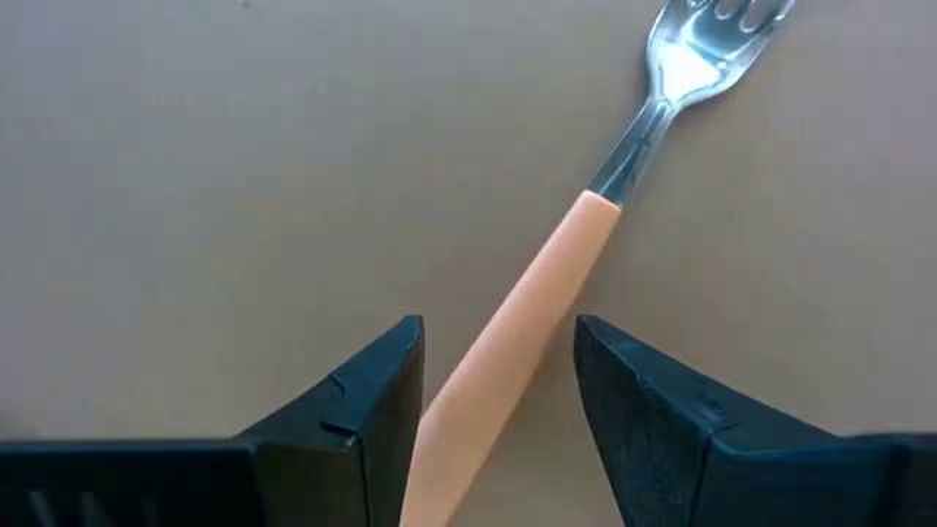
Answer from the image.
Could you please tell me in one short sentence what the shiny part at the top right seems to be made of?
It seems to be made of shiny, silver-coloured metal.
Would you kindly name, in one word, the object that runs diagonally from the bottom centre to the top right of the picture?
Fork
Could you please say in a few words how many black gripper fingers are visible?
Two gripper fingers
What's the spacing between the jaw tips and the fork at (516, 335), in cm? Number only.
1.0
